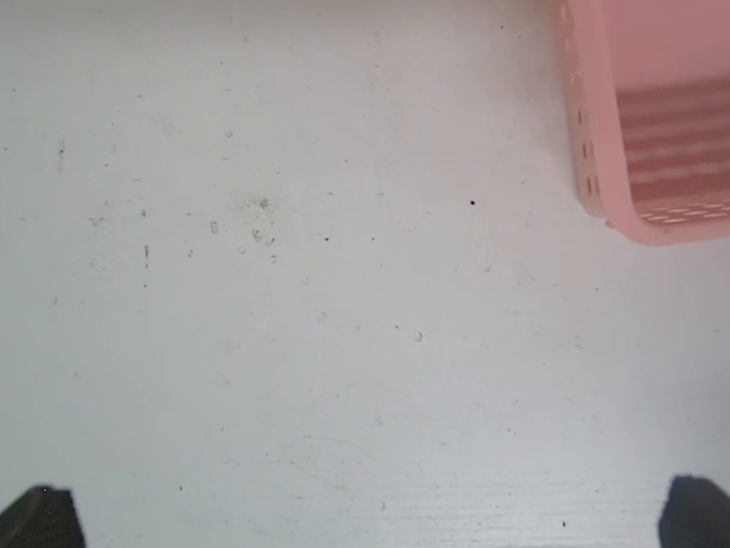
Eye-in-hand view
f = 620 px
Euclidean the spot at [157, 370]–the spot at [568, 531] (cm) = 20.9
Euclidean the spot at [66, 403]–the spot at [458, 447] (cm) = 19.4
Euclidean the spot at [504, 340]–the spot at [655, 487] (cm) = 9.3
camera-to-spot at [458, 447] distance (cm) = 31.5
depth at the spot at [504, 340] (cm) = 30.8
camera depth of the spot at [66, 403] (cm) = 32.7
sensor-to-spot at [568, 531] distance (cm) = 31.5
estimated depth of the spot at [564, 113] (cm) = 29.5
